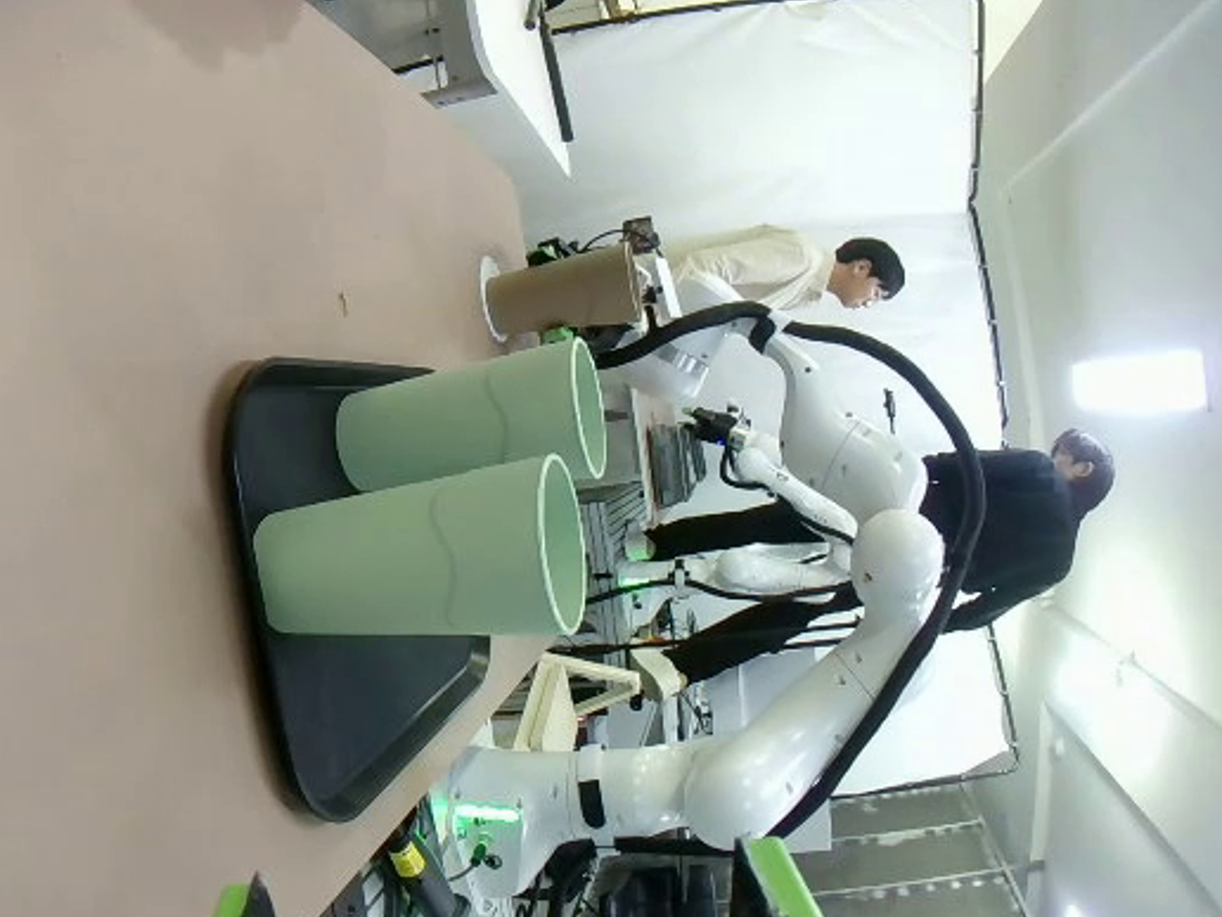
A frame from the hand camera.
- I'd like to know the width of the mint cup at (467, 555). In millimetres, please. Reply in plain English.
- The real width of the mint cup at (467, 555) is roughly 70 mm.
